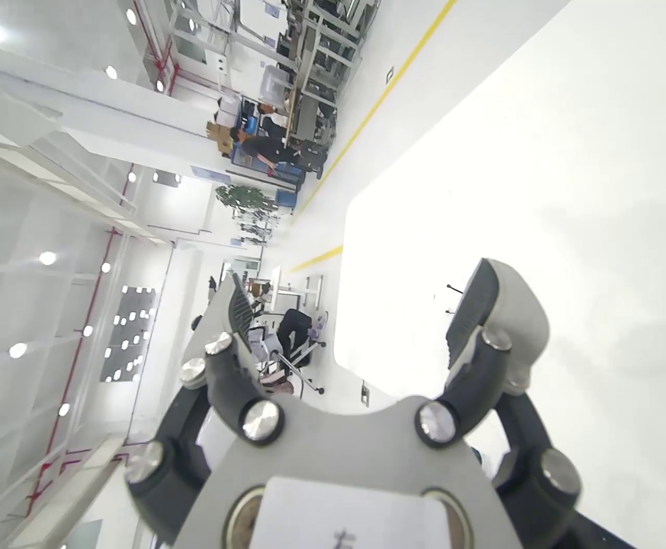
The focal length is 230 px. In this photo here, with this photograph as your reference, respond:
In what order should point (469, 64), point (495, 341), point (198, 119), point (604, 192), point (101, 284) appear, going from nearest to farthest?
point (495, 341), point (604, 192), point (469, 64), point (198, 119), point (101, 284)

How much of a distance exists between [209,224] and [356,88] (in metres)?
5.057

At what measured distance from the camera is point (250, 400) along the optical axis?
0.065 metres

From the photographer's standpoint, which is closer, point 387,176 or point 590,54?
point 590,54

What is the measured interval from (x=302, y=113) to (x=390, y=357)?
4157 mm

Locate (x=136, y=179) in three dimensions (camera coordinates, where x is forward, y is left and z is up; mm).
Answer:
(5582, 5219, 1859)

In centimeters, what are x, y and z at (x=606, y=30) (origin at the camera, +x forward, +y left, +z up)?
(26.1, -29.1, 25.9)

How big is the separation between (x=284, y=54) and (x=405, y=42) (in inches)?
101.10

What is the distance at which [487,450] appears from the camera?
1.022ft

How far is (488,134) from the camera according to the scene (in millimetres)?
385

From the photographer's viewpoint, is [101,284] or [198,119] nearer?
[198,119]

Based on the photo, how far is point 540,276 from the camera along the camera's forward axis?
28.6cm

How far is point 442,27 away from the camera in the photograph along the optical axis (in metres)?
1.660

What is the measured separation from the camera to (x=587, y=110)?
26.8 centimetres

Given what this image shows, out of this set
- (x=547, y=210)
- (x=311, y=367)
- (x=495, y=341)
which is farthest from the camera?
(x=311, y=367)

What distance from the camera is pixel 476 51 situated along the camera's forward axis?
135.0cm

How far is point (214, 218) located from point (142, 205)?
153.2 centimetres

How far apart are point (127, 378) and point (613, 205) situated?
25.472 ft

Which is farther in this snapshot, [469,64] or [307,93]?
[307,93]

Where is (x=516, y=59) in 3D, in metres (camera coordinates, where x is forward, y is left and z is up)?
(0.358, -0.253, 0.306)

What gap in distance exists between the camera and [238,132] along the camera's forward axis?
4009mm

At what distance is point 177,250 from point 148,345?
2294mm

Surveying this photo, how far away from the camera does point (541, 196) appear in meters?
0.298
